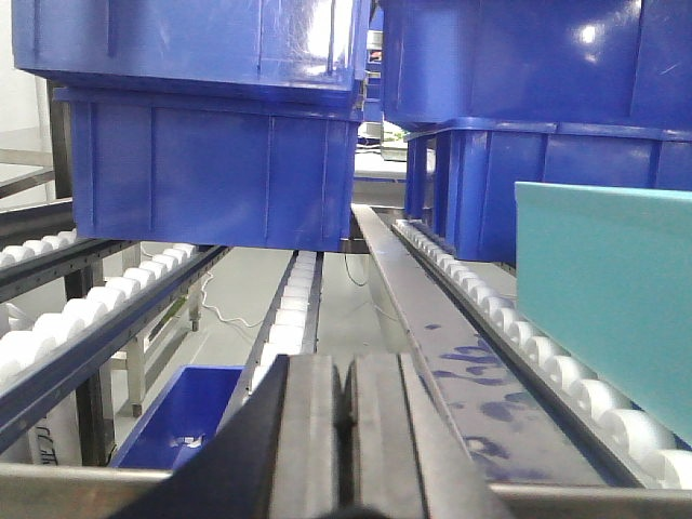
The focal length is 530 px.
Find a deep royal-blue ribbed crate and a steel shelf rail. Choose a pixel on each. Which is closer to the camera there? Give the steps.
Deep royal-blue ribbed crate: at (174, 168), depth ≈ 62.9 cm
Steel shelf rail: at (44, 383), depth ≈ 30.8 cm
Comparison: 30.8 < 62.9
Closer: steel shelf rail
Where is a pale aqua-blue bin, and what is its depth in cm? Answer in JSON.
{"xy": [603, 253], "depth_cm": 28.8}
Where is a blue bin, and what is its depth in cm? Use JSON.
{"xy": [296, 51], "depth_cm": 53.7}
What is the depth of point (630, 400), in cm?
27.8
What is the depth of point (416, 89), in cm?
73.1
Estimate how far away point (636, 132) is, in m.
0.605
